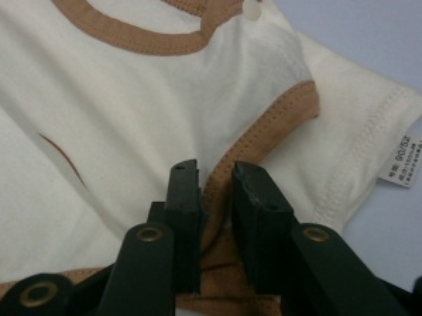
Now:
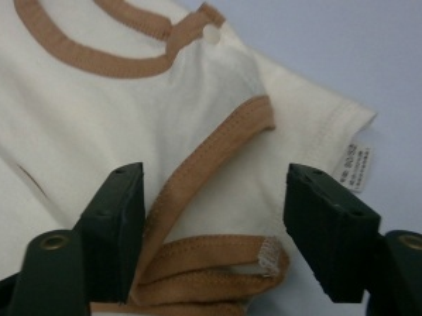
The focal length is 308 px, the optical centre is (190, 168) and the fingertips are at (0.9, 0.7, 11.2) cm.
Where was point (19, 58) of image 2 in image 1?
[42, 28]
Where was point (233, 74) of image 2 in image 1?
[275, 56]
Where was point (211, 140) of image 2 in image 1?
[251, 133]
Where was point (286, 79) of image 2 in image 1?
[332, 61]
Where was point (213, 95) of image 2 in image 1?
[253, 80]
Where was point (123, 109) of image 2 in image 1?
[155, 89]
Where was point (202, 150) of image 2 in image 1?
[242, 144]
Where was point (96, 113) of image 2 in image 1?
[127, 92]
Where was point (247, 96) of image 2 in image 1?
[292, 83]
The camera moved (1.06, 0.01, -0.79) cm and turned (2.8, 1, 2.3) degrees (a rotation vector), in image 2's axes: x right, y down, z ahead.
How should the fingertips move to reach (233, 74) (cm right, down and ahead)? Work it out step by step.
Same point in image 1: (275, 56)
Lens distortion: small
With the camera's turn undone = (275, 56) rotated by (-2.8, -1, -2.3) degrees = (264, 70)
Shift in x = 264 - 233 = 31 px
Pixels from centre = 264 - 190 = 74 px
Depth = (focal length * move right - pixels from centre * move ahead) / shift = (308 * 1.06 - 74 * (-0.79)) / 31 = (326.48 - (-58.46)) / 31 = 384.94 / 31 = 12.4 cm
Right of the camera = (x - centre x) * depth / focal length = (233 - 190) * 12.4 / 308 = 1.7 cm
Down from the camera = (y - centre y) * depth / focal length = (74 - 168) * 12.4 / 308 = -3.8 cm
Offset = (right, down, depth) - fingertips = (1.7, -3.8, 12.4) - (0.9, 0.7, 11.2) = (0.8, -4.5, 1.2) cm
Between the fingers? no
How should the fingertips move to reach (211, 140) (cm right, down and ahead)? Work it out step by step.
Same point in image 1: (251, 133)
Lens distortion: small
With the camera's turn undone = (251, 133) rotated by (-2.8, -1, -2.3) degrees = (244, 146)
Shift in x = 244 - 211 = 33 px
Pixels from centre = 244 - 190 = 54 px
Depth = (focal length * move right - pixels from centre * move ahead) / shift = (308 * 1.06 - 54 * (-0.79)) / 33 = (326.48 - (-42.66)) / 33 = 369.14 / 33 = 11.2 cm
Right of the camera = (x - centre x) * depth / focal length = (211 - 190) * 11.2 / 308 = 0.8 cm
Down from the camera = (y - centre y) * depth / focal length = (140 - 168) * 11.2 / 308 = -1.0 cm
Offset = (right, down, depth) - fingertips = (0.8, -1.0, 11.2) - (0.9, 0.7, 11.2) = (-0.1, -1.7, 0.0) cm
Between the fingers? maybe
